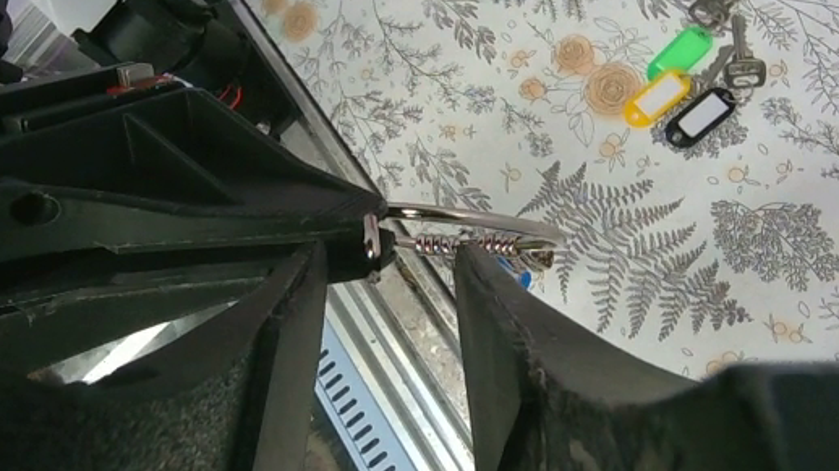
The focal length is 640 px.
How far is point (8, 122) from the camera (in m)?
0.165
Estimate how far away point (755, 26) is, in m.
0.414
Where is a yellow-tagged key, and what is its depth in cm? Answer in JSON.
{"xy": [671, 86], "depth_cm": 42.3}
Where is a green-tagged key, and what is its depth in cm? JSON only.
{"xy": [692, 44], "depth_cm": 42.5}
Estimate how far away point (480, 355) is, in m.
0.108
